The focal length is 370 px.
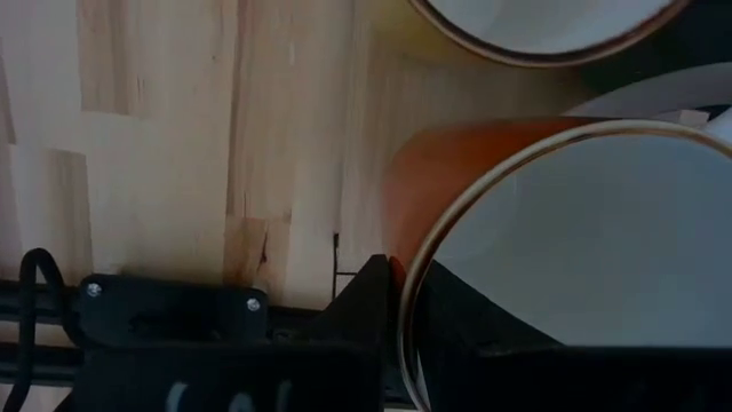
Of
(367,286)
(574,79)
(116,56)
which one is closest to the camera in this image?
(367,286)

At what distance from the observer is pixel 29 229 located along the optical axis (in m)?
0.26

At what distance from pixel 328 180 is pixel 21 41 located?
0.670 feet

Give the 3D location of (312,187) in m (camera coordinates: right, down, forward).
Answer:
(-0.040, -0.016, 0.268)

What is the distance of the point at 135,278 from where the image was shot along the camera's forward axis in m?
0.26

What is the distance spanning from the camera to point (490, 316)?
68 mm

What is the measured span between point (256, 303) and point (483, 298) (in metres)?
0.22

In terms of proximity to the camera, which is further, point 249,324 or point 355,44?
point 249,324

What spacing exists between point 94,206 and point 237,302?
12.0 cm

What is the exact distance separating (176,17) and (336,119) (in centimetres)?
11.6

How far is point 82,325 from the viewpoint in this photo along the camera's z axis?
0.831 feet

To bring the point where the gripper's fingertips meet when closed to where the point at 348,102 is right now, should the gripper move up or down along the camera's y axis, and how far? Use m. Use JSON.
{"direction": "up", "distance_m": 0.092}

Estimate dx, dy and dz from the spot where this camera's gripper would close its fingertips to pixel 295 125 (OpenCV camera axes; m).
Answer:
(-0.060, -0.077, 0.144)

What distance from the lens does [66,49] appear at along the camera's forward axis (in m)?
0.23

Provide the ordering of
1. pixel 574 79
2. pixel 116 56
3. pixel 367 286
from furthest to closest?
pixel 574 79 > pixel 116 56 > pixel 367 286

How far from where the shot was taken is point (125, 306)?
0.840 ft

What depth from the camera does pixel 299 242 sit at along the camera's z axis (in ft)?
0.92

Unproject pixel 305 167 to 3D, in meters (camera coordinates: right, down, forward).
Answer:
(-0.045, -0.030, 0.263)

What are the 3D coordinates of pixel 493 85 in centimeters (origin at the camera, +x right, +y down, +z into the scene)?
(8.7, -8.6, 25.6)

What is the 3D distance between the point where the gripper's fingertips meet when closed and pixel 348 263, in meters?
0.18

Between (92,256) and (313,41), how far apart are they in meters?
0.22

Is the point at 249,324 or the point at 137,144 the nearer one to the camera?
the point at 137,144

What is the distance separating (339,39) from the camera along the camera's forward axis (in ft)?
0.79

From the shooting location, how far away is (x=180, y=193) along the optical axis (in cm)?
26.1

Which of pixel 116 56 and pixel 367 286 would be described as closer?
pixel 367 286

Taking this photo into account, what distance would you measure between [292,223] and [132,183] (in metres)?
0.11

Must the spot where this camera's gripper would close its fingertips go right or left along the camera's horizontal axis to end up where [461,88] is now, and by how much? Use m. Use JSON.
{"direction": "right", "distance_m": 0.054}
